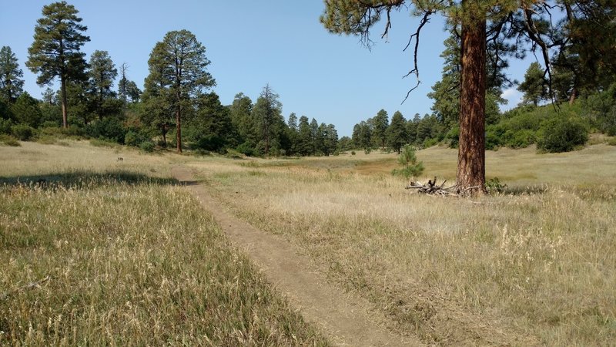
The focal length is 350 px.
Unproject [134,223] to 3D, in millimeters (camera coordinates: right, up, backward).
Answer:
(-3566, -1020, -7281)

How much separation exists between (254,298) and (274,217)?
4.50 meters

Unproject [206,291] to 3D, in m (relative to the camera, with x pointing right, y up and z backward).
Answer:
(-1.21, -1.41, -4.23)

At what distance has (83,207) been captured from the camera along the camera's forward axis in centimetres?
825

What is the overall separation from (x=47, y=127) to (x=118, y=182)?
38.1 metres

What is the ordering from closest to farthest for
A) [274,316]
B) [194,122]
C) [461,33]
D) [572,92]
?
[274,316]
[461,33]
[572,92]
[194,122]

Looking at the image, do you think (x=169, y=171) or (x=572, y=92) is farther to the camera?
(x=169, y=171)

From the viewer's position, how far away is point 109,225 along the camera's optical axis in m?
7.24

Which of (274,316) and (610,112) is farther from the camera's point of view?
(610,112)

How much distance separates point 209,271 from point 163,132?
47.1 meters

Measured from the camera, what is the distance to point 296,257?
240 inches

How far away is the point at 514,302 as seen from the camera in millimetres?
4020

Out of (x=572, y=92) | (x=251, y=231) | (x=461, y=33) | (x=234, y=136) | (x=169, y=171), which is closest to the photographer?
(x=251, y=231)

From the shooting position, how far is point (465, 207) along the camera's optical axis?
929cm

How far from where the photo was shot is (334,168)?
128 ft

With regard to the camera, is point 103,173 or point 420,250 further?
point 103,173

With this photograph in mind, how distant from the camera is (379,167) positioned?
37375 mm

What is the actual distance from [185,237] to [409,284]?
13.6 feet

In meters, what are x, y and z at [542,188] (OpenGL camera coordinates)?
(8.24, -0.53, -12.47)

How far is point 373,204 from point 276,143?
61177 millimetres

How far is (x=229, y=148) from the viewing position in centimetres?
6106

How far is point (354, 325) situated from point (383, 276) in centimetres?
117

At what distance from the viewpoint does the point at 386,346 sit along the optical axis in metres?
3.54
